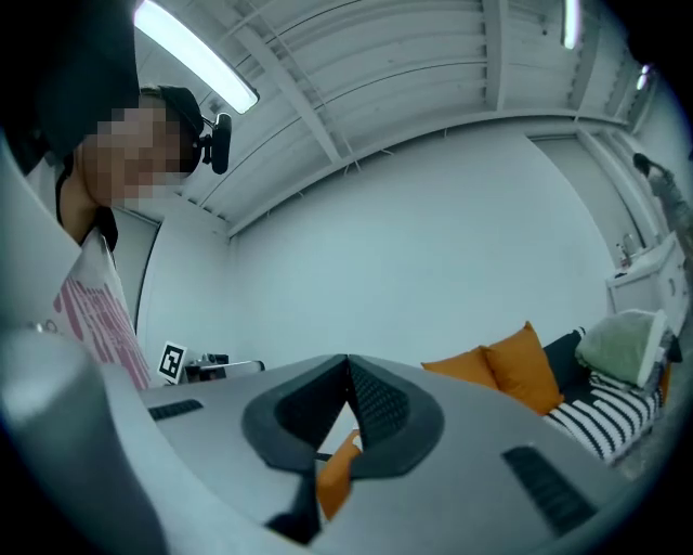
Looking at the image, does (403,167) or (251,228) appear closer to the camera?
(403,167)

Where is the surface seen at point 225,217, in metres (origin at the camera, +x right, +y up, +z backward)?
(-1.648, 0.738, -1.869)

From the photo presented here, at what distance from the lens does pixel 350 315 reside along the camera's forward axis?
3.730ft

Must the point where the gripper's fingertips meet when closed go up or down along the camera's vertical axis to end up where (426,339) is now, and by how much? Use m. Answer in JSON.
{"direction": "down", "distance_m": 0.363}

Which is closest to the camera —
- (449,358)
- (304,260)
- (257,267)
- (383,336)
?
(449,358)

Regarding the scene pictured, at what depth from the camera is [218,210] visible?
173.5 cm

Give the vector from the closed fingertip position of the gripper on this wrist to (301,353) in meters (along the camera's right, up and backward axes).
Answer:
(-0.353, -0.605, -1.090)

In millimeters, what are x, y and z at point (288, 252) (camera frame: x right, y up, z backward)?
(-581, 194, -1574)

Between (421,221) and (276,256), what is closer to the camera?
(421,221)

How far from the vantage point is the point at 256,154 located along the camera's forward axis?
1.28 meters

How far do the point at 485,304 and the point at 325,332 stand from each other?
1098mm

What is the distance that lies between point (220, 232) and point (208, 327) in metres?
1.23

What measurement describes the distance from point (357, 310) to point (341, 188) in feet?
3.92

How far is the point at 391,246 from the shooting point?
1.16m

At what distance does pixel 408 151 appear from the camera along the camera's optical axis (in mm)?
1354

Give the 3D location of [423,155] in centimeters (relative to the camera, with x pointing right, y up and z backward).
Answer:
(73.1, 109.7, -126.9)

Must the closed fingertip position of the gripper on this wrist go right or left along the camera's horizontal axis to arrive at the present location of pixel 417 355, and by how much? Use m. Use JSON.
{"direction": "right", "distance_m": 0.438}

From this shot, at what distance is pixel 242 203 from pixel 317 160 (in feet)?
3.54

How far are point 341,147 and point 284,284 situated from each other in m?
1.46

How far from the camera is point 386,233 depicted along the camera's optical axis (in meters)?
1.21

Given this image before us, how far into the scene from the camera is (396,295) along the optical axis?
1049mm

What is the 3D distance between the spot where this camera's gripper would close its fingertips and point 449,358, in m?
0.96

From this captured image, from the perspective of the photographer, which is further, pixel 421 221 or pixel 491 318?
pixel 421 221

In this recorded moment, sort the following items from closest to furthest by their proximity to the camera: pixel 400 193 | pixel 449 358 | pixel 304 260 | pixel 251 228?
pixel 449 358 < pixel 400 193 < pixel 304 260 < pixel 251 228

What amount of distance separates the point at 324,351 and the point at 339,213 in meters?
1.18

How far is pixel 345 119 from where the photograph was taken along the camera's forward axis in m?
1.18

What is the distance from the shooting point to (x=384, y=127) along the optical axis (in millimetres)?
1269
